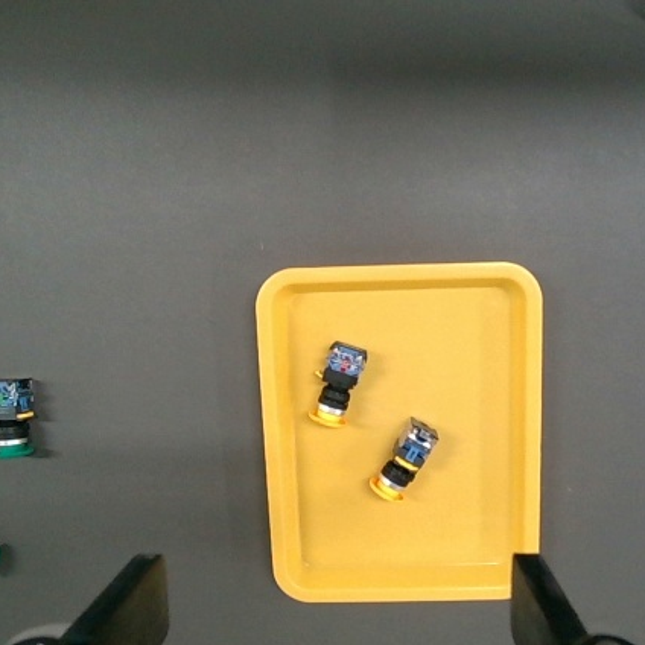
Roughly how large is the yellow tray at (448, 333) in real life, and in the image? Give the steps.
True span ~ 33.3 cm
Edges: (399, 266), (399, 600)
Span in the image = 600 - 266 = 334 px
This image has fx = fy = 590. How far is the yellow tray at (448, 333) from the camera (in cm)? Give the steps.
Distance from the camera = focal length * true span / span in the image = 590 * 33.3 / 334 = 58.8 cm
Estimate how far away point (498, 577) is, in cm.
59.3
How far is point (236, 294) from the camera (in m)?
0.578
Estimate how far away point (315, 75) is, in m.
0.544
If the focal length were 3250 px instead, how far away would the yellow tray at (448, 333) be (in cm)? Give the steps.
Distance from the camera = focal length * true span / span in the image = 3250 * 33.3 / 334 = 324.0 cm
